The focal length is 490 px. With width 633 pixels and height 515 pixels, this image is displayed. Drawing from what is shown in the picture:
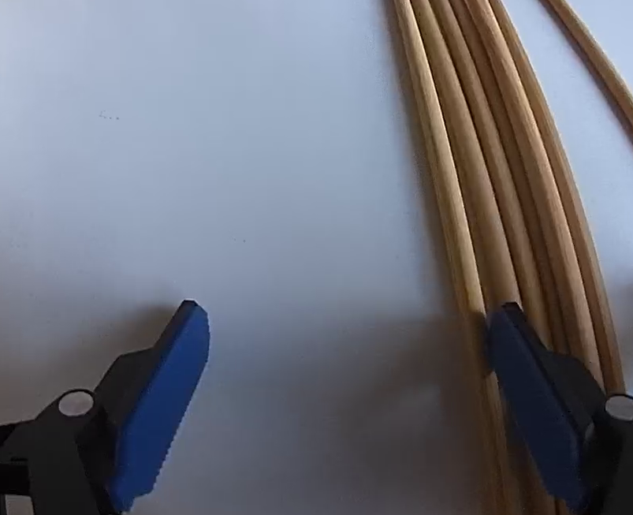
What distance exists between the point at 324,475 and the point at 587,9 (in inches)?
7.83

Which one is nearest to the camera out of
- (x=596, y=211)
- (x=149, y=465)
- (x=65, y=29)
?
(x=149, y=465)

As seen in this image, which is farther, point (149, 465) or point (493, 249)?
point (493, 249)

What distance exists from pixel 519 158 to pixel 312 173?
64 mm

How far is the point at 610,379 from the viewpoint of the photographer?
118 millimetres

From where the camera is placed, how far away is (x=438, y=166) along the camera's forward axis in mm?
137

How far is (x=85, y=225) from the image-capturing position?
13.6cm

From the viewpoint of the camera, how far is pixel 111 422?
7.8 centimetres

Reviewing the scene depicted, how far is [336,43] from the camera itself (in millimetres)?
153

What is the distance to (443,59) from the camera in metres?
0.146

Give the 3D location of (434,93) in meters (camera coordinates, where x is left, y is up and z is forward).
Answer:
(-0.037, 0.051, 0.143)

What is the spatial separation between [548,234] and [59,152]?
0.156 metres

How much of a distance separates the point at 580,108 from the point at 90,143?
0.555ft

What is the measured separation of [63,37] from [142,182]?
0.256ft

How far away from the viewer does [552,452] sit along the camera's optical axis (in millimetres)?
77

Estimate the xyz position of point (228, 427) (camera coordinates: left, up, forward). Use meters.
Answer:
(0.024, -0.046, 0.121)

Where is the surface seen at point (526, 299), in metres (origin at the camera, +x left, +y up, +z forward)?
(-0.058, -0.013, 0.126)

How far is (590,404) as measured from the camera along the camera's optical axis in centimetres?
7.6

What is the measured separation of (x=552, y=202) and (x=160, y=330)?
0.117 metres

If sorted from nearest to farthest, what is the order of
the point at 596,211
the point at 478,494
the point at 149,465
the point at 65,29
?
the point at 149,465 → the point at 478,494 → the point at 596,211 → the point at 65,29

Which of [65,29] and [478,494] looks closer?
[478,494]

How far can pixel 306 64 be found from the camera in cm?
15.0

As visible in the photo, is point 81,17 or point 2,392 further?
point 81,17
